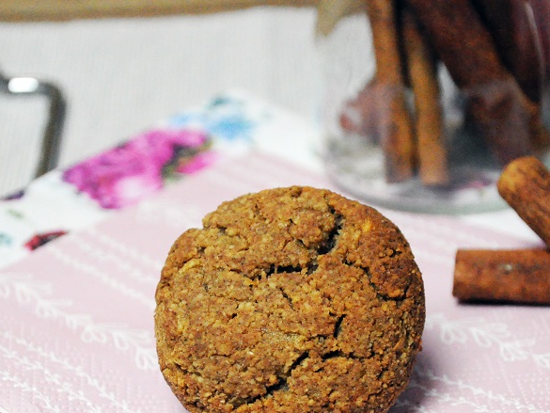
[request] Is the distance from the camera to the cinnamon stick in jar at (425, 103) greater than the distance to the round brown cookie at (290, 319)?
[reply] yes
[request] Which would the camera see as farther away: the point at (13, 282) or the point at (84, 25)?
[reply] the point at (84, 25)
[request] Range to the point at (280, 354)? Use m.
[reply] 0.303 meters
